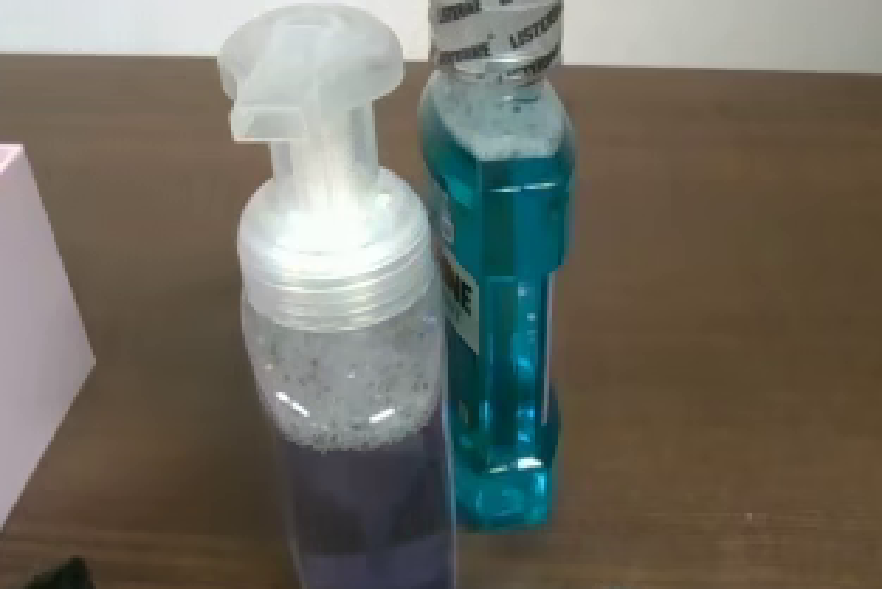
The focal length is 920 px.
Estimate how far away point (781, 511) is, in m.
0.297
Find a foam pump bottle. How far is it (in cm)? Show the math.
Pixel: (336, 266)
Edges: (248, 351), (442, 333)
Apparent size = √((442 − 248)² + (351 − 333)²) = 195 px
Real size ≈ 4.1 cm
Distance = focal length × real size / apparent size = 920 × 4.1 / 195 = 19.3 cm
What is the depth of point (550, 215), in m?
0.219
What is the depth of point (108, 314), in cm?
37.2
